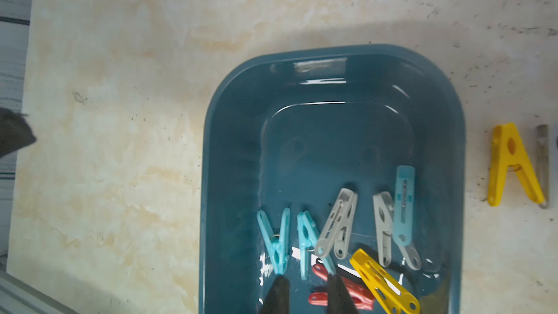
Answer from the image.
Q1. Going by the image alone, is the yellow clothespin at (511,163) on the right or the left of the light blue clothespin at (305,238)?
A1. right

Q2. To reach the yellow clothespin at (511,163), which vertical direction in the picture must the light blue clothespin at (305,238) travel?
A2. up

